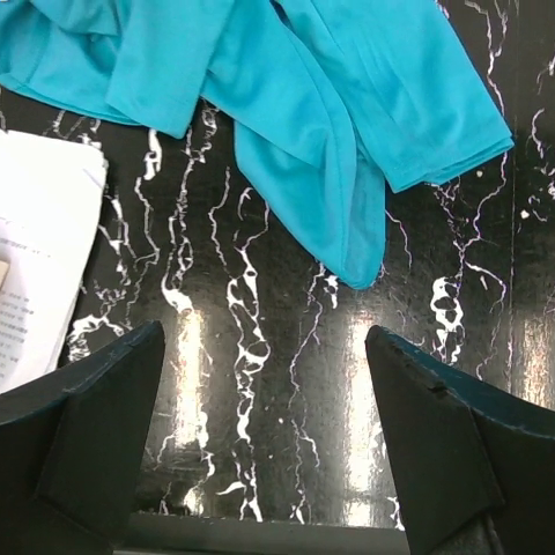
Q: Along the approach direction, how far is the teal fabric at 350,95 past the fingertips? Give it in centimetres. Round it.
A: 26 cm
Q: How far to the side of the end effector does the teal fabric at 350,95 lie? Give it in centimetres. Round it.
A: 6 cm right
